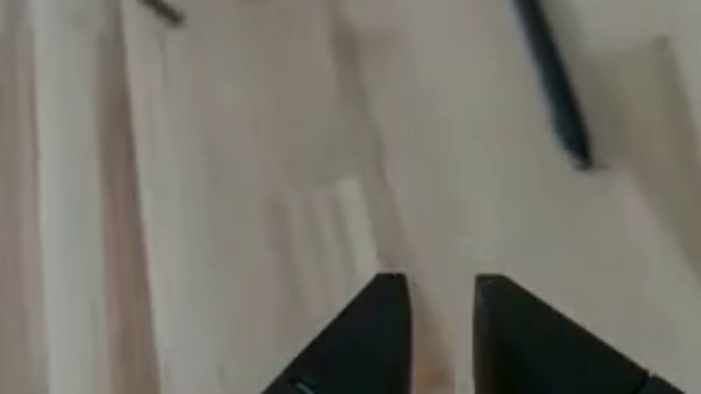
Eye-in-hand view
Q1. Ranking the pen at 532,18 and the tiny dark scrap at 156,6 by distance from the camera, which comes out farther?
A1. tiny dark scrap

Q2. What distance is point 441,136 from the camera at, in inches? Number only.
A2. 11.7

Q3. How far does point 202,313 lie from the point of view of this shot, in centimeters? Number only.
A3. 29.6

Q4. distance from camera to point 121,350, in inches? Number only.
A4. 11.8

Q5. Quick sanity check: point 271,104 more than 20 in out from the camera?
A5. No.

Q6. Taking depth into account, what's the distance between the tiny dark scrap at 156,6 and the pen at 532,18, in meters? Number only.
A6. 0.164

